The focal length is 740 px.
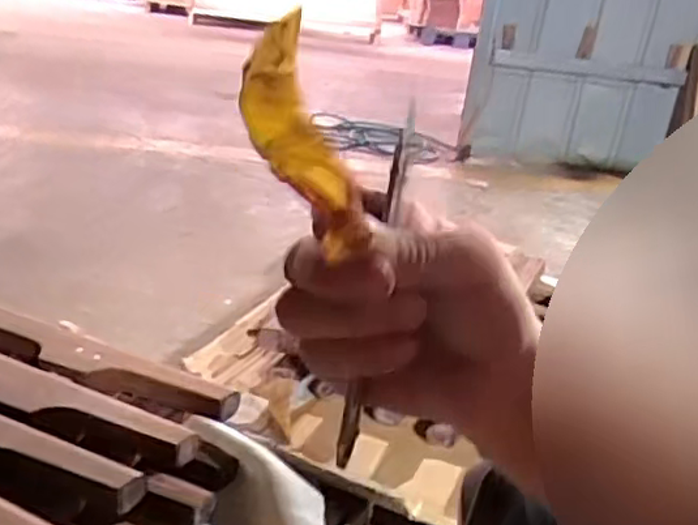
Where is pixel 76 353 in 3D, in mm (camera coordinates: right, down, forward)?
(-396, 132, 1077)

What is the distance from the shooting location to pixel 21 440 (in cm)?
86.2

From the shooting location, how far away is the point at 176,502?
36.24 inches

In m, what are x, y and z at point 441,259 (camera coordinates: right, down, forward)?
(0.034, -0.001, 0.268)

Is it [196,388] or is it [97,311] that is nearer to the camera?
[196,388]

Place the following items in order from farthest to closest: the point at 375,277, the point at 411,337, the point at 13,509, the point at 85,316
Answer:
1. the point at 85,316
2. the point at 13,509
3. the point at 411,337
4. the point at 375,277

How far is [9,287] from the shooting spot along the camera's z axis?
1911mm

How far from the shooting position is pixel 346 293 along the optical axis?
9.88 inches

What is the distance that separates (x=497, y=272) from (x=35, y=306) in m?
1.800

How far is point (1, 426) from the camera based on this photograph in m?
0.888

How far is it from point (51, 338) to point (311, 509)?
497mm

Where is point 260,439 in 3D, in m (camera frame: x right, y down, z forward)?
(-0.122, 0.243, 1.019)

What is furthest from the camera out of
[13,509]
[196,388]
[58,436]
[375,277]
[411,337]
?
[196,388]

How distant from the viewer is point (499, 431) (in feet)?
1.069

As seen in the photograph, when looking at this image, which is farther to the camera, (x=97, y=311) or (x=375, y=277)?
(x=97, y=311)

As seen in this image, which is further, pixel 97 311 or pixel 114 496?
pixel 97 311

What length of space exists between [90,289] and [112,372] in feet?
3.070

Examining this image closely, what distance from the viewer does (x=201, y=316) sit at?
191.2 cm

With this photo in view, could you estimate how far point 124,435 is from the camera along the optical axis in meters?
0.919

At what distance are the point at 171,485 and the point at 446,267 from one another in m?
0.768

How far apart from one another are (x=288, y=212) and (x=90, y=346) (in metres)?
1.572

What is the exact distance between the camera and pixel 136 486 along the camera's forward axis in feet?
2.709

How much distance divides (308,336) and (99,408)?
74.7 centimetres
